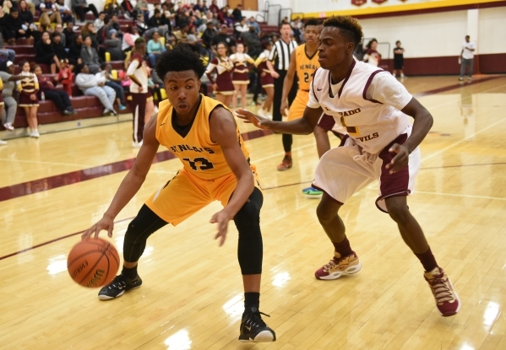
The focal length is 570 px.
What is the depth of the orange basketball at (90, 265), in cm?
319.3
